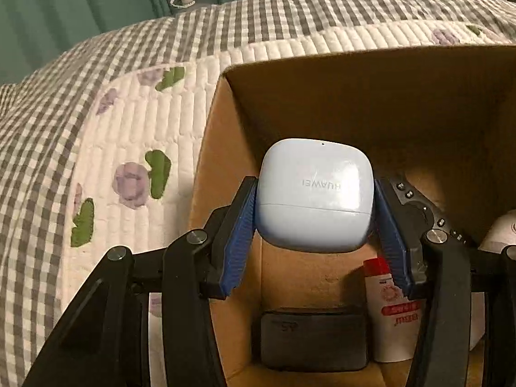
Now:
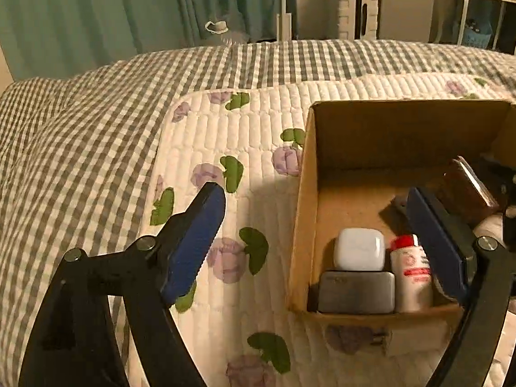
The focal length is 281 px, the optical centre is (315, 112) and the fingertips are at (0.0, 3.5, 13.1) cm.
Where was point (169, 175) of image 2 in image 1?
[89, 182]
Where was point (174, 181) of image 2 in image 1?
[95, 189]
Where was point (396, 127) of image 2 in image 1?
[359, 91]
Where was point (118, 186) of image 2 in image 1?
[35, 203]
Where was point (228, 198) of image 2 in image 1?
[153, 205]
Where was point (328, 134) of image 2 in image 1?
[261, 109]
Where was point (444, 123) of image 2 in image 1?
[433, 81]
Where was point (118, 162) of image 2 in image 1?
[36, 174]
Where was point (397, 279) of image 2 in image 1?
[371, 321]
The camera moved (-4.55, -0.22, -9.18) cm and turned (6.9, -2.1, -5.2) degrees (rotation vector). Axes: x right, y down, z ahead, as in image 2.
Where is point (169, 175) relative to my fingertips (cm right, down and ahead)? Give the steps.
Same point in image 1: (89, 182)
Lens distortion: too large to triangulate
Estimated depth ≈ 28.8 cm
Right of the camera ≈ -16.9 cm
Down from the camera ≈ 7.3 cm
From the fingertips = (right, down, depth) - fingertips = (-16.9, 7.3, 28.8) - (0.0, 3.5, 13.1) = (-16.9, 3.8, 15.7) cm
Between the fingers? no
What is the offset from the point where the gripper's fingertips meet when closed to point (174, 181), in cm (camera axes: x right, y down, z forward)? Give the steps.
Same point in image 1: (95, 189)
Lens distortion: too large to triangulate
Estimated depth ≈ 28.7 cm
Right of the camera ≈ -16.1 cm
Down from the camera ≈ 7.9 cm
From the fingertips = (right, down, depth) - fingertips = (-16.1, 7.9, 28.7) - (0.0, 3.5, 13.1) = (-16.1, 4.4, 15.6) cm
Between the fingers? no
